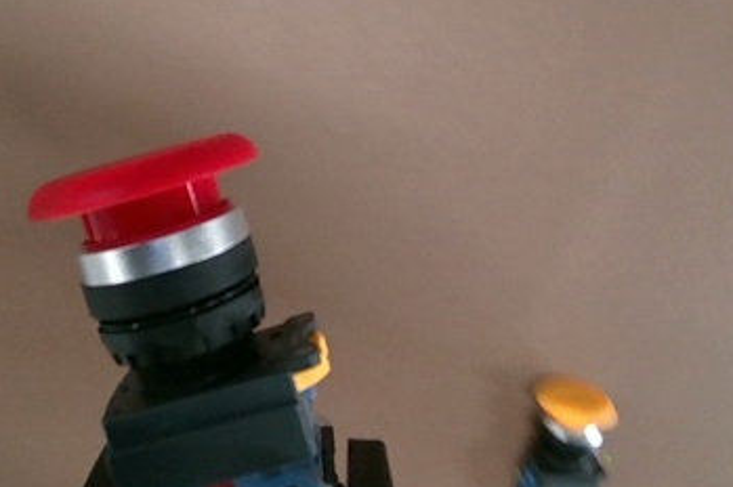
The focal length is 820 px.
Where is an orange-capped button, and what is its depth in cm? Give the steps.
Position in the image: (570, 458)
Opposite edges: (523, 454), (603, 468)
Apparent size = sqrt((603 - 523)**2 + (468 - 454)**2) = 81 px
Real size ~ 4.1 cm
Distance = focal length * real size / apparent size = 820 * 4.1 / 81 = 41.5 cm
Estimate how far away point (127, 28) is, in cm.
37.0
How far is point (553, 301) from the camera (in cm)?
42.3
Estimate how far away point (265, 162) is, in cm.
39.1
